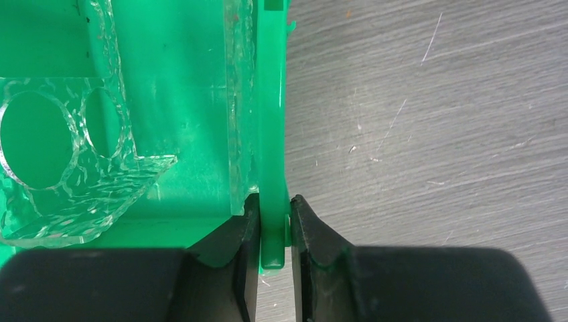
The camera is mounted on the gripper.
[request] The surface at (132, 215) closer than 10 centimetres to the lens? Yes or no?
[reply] no
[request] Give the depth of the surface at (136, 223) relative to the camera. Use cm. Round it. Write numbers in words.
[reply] twenty centimetres
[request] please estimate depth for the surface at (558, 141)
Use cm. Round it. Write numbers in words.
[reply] twenty centimetres
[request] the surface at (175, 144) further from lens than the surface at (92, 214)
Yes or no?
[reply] yes
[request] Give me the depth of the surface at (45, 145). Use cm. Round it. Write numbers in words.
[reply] fourteen centimetres
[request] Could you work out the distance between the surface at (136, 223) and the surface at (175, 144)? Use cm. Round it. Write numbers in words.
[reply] six centimetres
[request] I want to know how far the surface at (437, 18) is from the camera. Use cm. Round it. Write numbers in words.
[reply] seventeen centimetres
